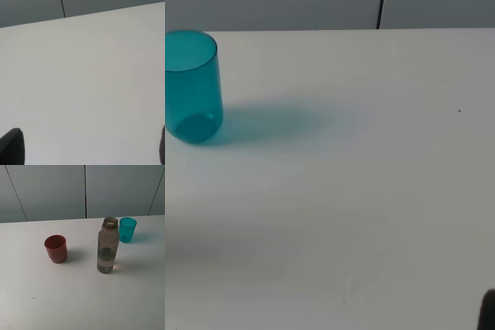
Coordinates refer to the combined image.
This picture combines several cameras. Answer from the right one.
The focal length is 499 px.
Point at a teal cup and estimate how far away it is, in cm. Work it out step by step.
Pixel: (185, 85)
Edge pixels: (177, 31), (188, 142)
Span in the image = sqrt((188 - 177)^2 + (142 - 31)^2) = 112 px
True span: about 11.3 cm
Distance = focal length * true span / span in the image = 499 * 11.3 / 112 = 50.3 cm
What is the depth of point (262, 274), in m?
0.416
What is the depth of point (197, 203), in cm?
46.9
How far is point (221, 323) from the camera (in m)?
0.390
